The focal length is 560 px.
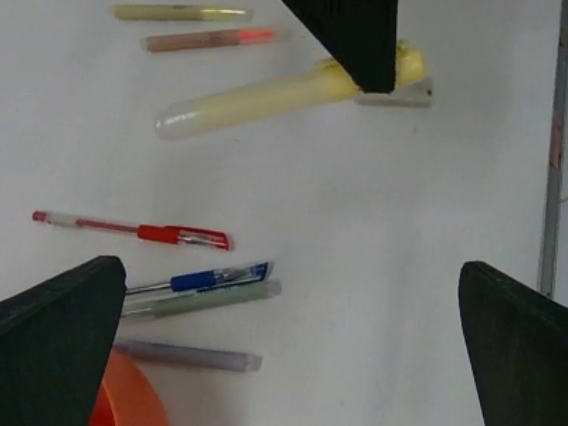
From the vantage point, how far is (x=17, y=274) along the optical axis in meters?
0.40

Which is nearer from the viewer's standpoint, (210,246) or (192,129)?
(192,129)

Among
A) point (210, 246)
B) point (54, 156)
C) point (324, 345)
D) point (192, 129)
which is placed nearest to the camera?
point (192, 129)

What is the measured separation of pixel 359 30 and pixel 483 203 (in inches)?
7.91

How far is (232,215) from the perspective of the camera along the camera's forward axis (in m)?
0.39

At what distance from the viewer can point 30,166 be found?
42.6 centimetres

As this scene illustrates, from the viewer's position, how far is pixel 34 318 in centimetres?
10.6

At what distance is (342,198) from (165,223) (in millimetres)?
125

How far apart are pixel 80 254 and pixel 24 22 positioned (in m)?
0.23

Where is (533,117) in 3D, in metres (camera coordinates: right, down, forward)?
(0.176, -0.068, 0.381)

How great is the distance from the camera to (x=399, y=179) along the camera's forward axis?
37.9 centimetres

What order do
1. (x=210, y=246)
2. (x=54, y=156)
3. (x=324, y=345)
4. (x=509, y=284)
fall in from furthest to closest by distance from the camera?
(x=54, y=156)
(x=210, y=246)
(x=324, y=345)
(x=509, y=284)

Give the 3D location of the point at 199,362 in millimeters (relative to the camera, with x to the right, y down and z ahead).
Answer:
(-53, 94, 352)

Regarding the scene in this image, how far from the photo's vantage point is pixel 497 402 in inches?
4.61

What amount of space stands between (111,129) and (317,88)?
0.24 m

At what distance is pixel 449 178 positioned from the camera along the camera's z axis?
1.227 feet

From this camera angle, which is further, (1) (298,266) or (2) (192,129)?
(1) (298,266)

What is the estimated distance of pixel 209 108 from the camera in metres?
0.23

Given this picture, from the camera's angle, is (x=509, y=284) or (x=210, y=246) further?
(x=210, y=246)

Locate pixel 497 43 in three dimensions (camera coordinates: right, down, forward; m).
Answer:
(0.160, -0.127, 0.406)

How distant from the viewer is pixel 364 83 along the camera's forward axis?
8.36 inches

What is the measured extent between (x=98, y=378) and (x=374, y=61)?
0.14m

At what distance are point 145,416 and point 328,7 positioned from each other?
0.727 ft
